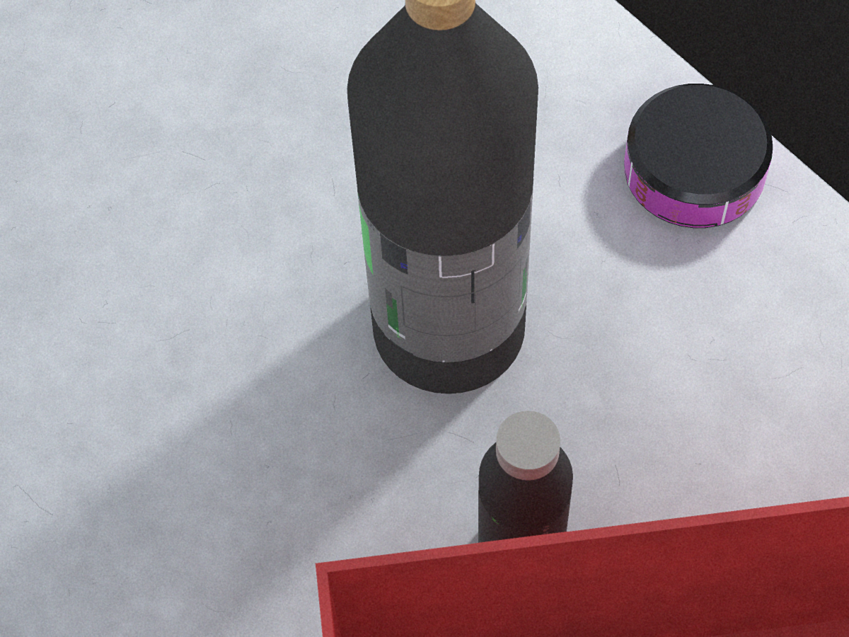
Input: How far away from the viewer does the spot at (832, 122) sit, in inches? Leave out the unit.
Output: 64.6
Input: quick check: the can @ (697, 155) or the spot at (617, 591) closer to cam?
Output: spot at (617, 591)
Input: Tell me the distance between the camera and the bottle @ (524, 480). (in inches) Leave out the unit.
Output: 32.4
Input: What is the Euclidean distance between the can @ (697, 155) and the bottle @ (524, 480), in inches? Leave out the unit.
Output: 11.0
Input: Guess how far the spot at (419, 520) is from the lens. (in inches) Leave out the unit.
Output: 37.3
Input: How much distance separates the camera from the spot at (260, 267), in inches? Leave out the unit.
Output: 40.3
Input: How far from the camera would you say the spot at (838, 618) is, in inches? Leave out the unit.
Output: 35.8
